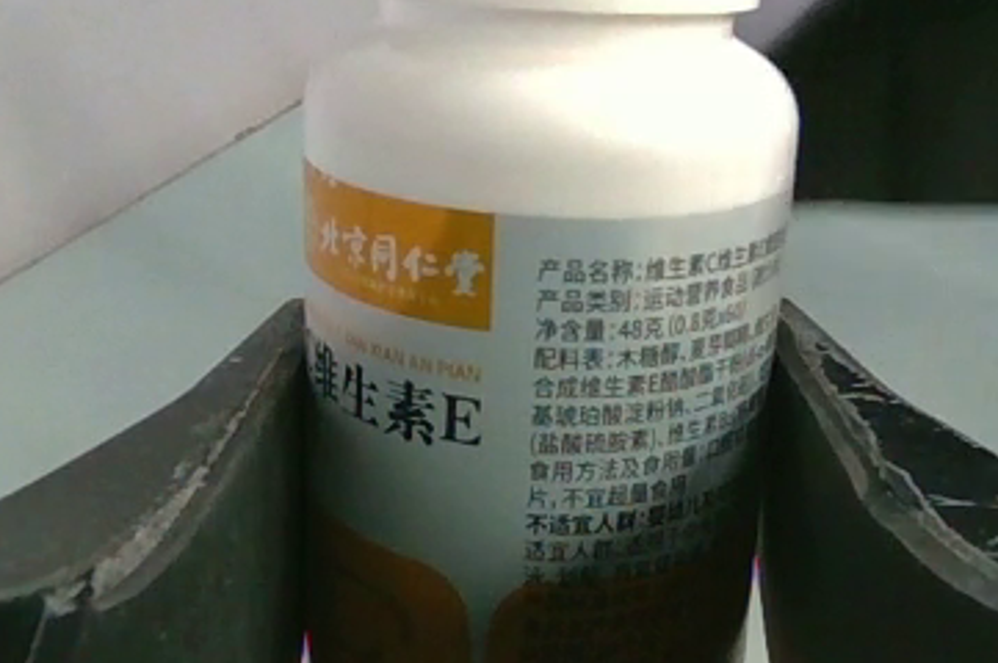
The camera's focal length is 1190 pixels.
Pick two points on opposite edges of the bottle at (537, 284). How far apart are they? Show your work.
True span ≈ 4.5 cm
Opposite edges: (311, 284), (780, 284)
Span in pixels = 780 - 311 = 469 px
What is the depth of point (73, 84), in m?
0.737
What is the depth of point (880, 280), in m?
0.693
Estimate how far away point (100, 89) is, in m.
0.753
